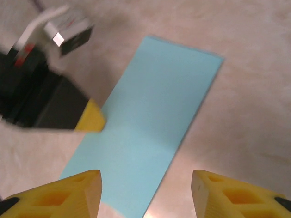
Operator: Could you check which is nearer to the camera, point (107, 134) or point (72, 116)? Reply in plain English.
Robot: Of point (107, 134) and point (72, 116), nearest the camera position is point (72, 116).
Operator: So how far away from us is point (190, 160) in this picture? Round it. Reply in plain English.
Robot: The depth of point (190, 160) is 18 cm.
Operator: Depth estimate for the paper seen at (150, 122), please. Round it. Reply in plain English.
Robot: From the viewpoint of this photo, the paper seen at (150, 122) is 21 cm away.
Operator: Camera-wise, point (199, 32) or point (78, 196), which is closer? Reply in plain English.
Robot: Comparing how far point (199, 32) and point (78, 196) are from the camera, the nearer is point (78, 196).
